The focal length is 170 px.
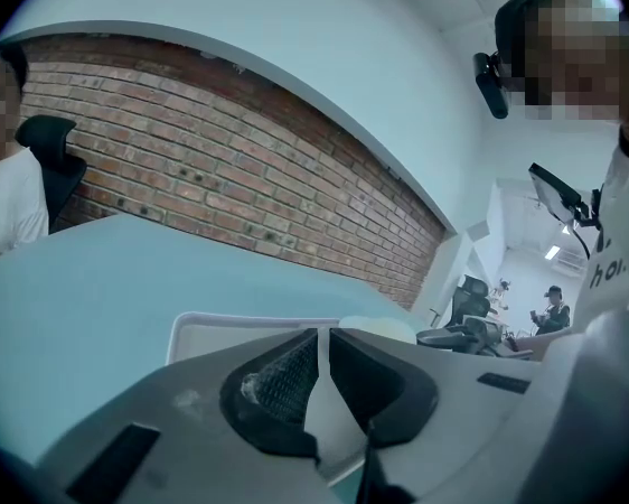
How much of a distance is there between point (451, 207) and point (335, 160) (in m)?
1.100

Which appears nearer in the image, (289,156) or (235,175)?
(235,175)

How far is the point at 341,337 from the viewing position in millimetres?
91

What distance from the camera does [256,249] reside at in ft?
2.333

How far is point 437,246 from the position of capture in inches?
56.44

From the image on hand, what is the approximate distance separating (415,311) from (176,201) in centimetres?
197.1

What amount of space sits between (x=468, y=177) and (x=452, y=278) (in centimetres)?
100.6

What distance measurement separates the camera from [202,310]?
9.85 inches

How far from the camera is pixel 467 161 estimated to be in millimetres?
1107

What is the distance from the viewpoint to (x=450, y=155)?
0.949 m

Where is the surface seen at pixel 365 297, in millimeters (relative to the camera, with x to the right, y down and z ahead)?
(223, 201, 711)

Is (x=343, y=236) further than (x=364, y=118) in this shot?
Yes

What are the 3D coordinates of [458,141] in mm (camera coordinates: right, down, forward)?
(1176, -904, 964)

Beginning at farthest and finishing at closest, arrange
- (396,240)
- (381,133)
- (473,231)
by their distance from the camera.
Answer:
(473,231) > (396,240) > (381,133)

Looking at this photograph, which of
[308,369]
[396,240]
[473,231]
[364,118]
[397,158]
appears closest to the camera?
[308,369]

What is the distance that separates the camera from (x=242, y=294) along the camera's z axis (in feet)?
1.193

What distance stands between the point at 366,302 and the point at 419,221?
3.018ft

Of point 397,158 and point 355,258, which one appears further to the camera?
point 355,258

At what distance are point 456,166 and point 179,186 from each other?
177.7 centimetres

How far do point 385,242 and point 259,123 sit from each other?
967 mm

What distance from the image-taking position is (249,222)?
0.665 metres

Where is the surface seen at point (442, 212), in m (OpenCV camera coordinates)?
(0.971, -0.299, 1.072)

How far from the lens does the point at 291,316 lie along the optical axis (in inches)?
14.07
